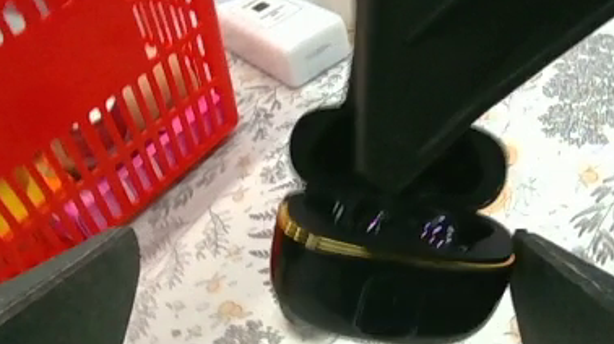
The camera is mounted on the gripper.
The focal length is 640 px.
The straight-line distance between the gripper tips and the basket located at <17, 51> is 12 in.
The gap from the gripper tips to the case located at <390, 291> is around 1 in.
